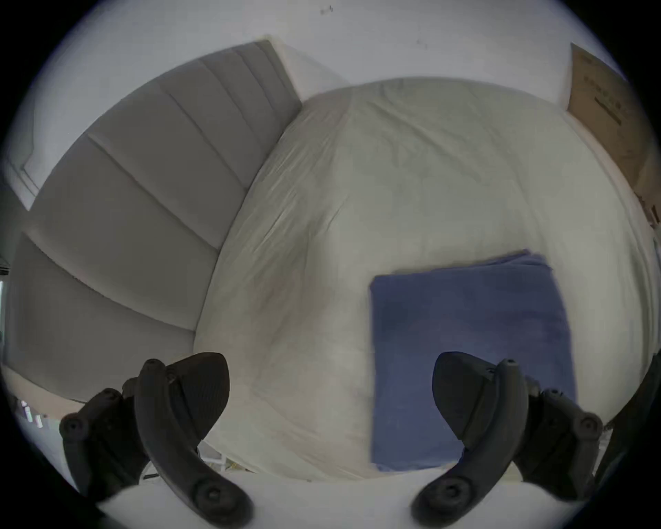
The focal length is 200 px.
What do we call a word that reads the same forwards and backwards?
A word that reads the same in both directions is called a palindrome.
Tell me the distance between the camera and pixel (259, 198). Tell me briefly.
The depth is 0.388m.
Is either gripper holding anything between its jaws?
No, neither gripper appears to be holding anything.
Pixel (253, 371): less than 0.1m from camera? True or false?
False
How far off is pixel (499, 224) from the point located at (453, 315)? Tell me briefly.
roughly 0.161m
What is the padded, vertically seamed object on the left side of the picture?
It looks like an upholstered headboard.
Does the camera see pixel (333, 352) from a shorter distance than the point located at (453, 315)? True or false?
False
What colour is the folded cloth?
The folded cloth is a purplish blue.
